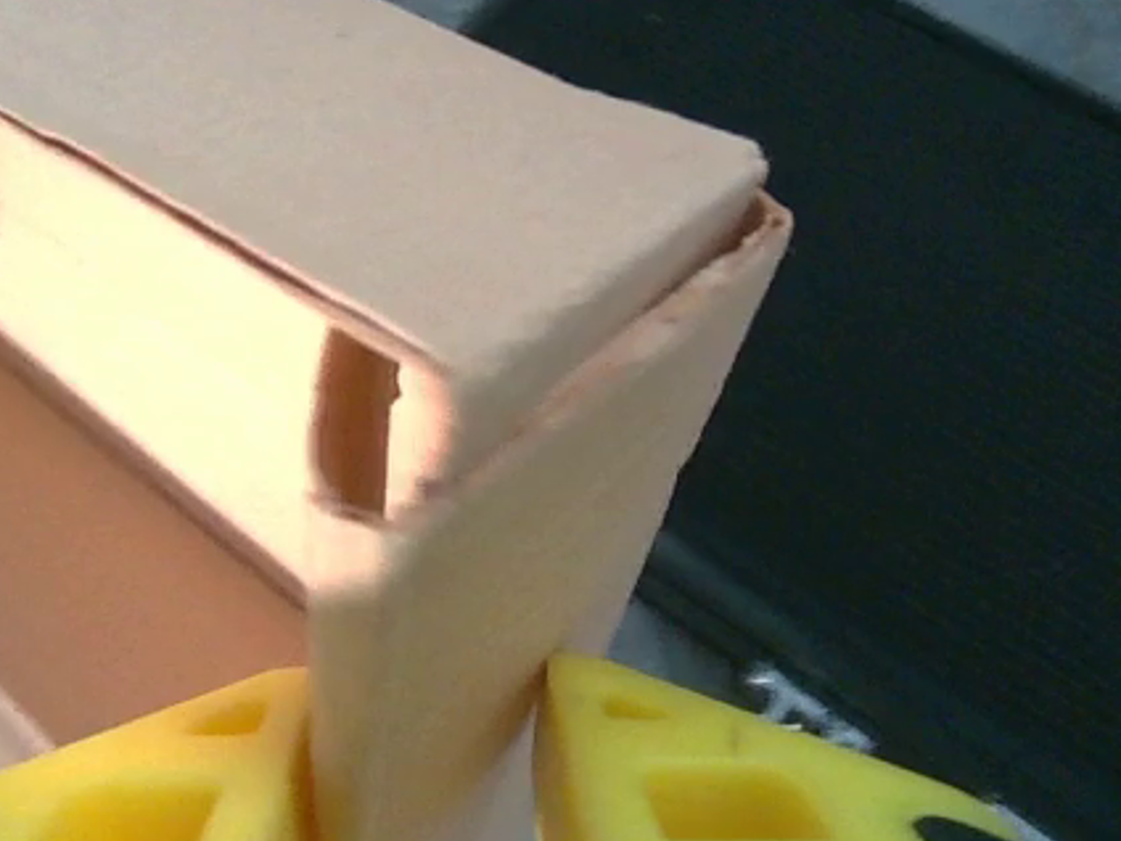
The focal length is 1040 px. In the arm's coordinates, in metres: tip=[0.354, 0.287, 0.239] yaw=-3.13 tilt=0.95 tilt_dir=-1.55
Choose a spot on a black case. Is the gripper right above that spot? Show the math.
Black case: pixel (971, 493)
Going straight down, the gripper lands at: (430, 712)
Error right in the image ≈ 0.137 m
Error up in the image ≈ 0.072 m
Image right, in the arm's axes = (cos(yaw), sin(yaw)) = (cos(-3.13), sin(-3.13)) = (-1.000, -0.012)
Image up, in the arm's axes = (-sin(yaw), cos(yaw)) = (0.012, -1.000)
Move = error right × image right + error up × image up = 0.137 × (-1.000, -0.012) + 0.072 × (0.012, -1.000) = (-0.136, -0.074) m
Goal = tip + move = (0.354, 0.287) + (-0.136, -0.074) = (0.218, 0.213) m
Distance to move = √((-0.136)² + (-0.074)²) = 0.155 m
Lined up (within 0.02 m)? 0.155 ≥ 0.02, so no
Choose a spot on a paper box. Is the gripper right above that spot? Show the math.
Paper box: pixel (223, 424)
Going straight down, the gripper lands at: (430, 712)
Error right in the image ≈ -0.030 m
Error up in the image ≈ 0.048 m
Image right, in the arm's axes = (cos(yaw), sin(yaw)) = (cos(-3.13), sin(-3.13)) = (-1.000, -0.012)
Image up, in the arm's axes = (-sin(yaw), cos(yaw)) = (0.012, -1.000)
Move = error right × image right + error up × image up = -0.030 × (-1.000, -0.012) + 0.048 × (0.012, -1.000) = (0.031, -0.048) m
Goal = tip + move = (0.354, 0.287) + (0.031, -0.048) = (0.385, 0.239) m
Distance to move = √(0.031² + (-0.048)²) = 0.057 m
Lined up (within 0.02 m)? 0.057 ≥ 0.02, so no
